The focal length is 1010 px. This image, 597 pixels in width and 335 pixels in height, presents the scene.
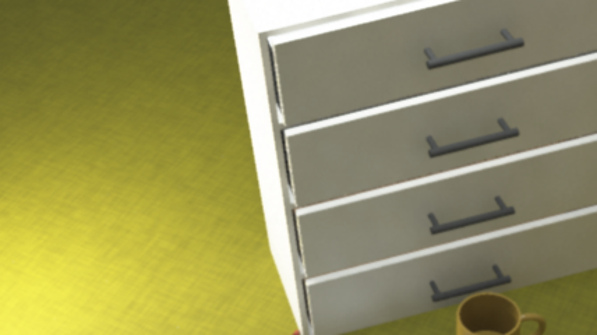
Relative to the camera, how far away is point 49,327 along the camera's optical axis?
1.560 meters

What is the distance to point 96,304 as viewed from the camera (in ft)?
5.210

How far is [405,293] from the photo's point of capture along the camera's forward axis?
1.459 meters

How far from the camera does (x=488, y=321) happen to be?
1.453 meters

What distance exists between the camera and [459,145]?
126.8cm

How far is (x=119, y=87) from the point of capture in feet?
6.771

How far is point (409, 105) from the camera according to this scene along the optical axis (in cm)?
125.3

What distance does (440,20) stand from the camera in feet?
3.902

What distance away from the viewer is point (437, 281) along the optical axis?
1.460m

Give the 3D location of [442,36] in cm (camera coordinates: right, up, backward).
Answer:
(16.8, 15.2, -120.5)
